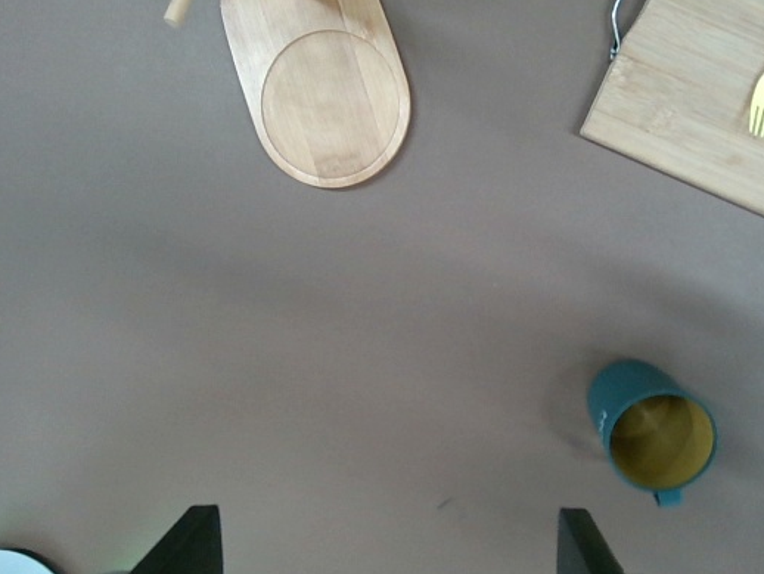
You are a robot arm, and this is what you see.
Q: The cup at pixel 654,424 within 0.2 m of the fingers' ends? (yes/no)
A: No
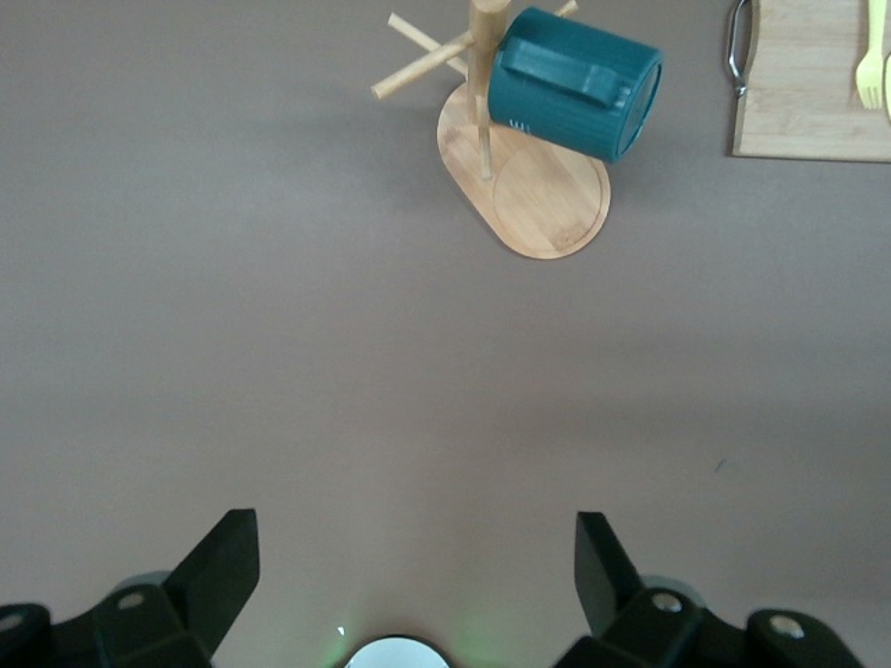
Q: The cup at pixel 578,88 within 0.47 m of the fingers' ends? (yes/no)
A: Yes
